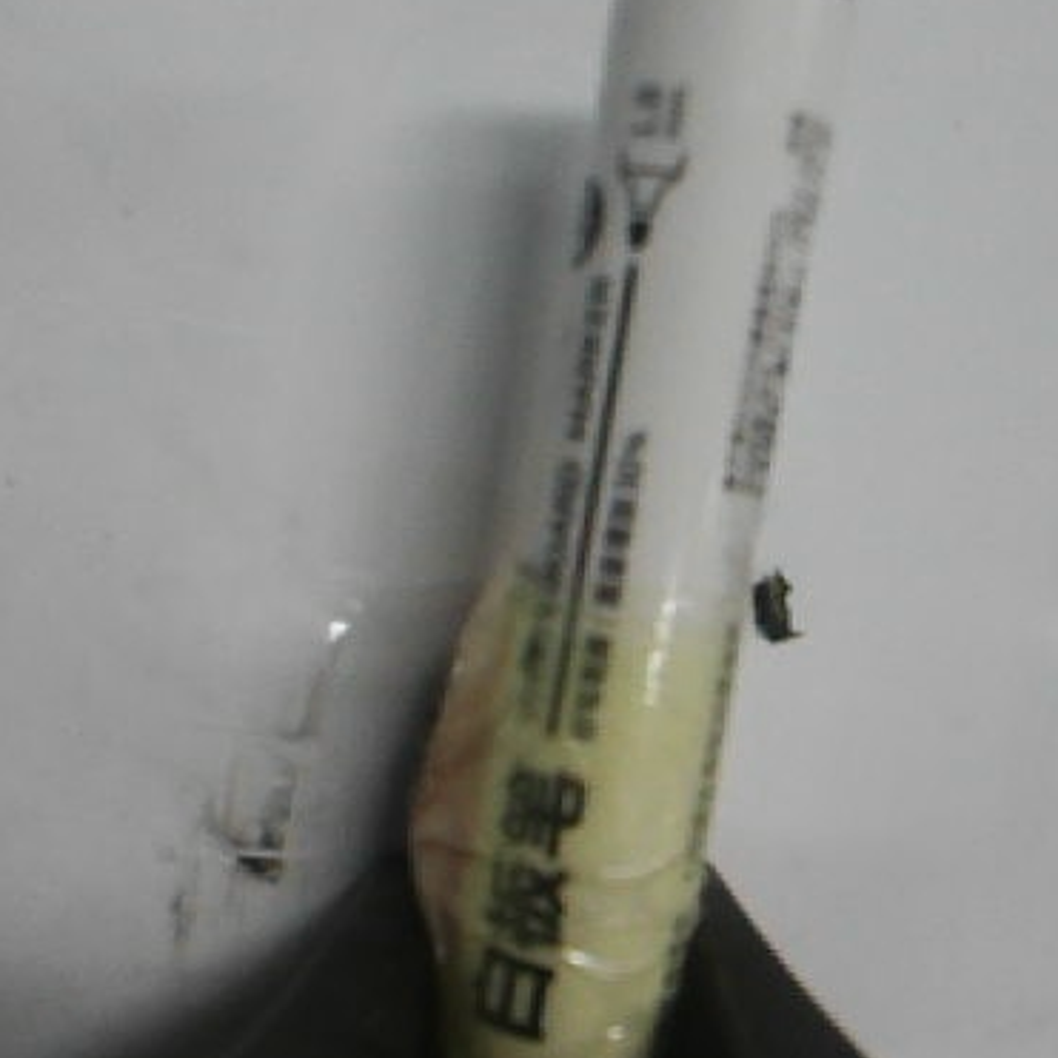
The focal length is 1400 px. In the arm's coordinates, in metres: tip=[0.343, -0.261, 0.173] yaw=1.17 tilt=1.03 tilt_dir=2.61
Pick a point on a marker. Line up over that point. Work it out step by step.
Marker: at (560, 808)
Where the gripper would land: (536, 964)
Offset right in the image ≈ -0.005 m
Offset up in the image ≈ 0.000 m
Image right, in the arm's axes = (cos(yaw), sin(yaw)) = (cos(1.17), sin(1.17)) = (0.390, 0.921)
Image up, in the arm's axes = (-sin(yaw), cos(yaw)) = (-0.921, 0.390)
Move = offset right × image right + offset up × image up = -0.005 × (0.390, 0.921) + 0.000 × (-0.921, 0.390) = (-0.002, -0.005) m
New position = tip + move = (0.343, -0.261) + (-0.002, -0.005) = (0.341, -0.266) m
Length of the move = √((-0.002)² + (-0.005)²) = 0.005 m
Lined up before the move (within 0.02 m)? 0.005 < 0.02, so yes
